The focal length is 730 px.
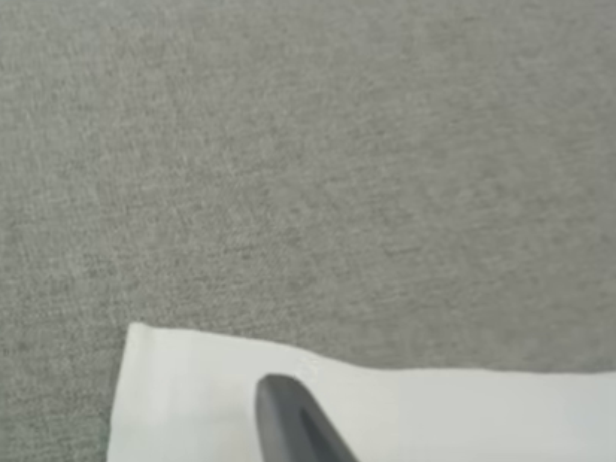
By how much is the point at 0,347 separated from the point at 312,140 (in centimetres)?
8.0

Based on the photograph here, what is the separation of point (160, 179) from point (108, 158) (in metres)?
0.012

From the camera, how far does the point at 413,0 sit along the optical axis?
0.664ft

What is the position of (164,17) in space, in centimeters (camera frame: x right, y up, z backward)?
(-3.4, 5.0, -17.8)

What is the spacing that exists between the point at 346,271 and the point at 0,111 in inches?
3.11

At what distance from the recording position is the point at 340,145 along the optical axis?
0.548 ft

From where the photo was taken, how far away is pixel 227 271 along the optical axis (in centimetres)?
14.3

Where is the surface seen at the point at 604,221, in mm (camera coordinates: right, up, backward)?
(60, 1, -174)

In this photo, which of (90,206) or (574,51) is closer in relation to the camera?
(90,206)

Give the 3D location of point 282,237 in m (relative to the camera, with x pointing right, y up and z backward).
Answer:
(-0.005, -0.001, -0.150)

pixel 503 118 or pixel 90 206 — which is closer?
pixel 90 206

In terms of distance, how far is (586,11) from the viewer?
21.8 cm

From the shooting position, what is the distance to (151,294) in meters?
0.137

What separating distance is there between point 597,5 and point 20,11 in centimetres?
14.5

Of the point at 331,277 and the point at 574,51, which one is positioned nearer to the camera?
the point at 331,277

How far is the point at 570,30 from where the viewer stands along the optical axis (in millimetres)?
211

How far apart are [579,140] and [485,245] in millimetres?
41

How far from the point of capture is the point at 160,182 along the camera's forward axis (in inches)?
5.94

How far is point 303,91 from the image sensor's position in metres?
0.174

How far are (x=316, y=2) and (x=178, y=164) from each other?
0.203 ft

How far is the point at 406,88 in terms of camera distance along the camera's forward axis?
18.2 cm
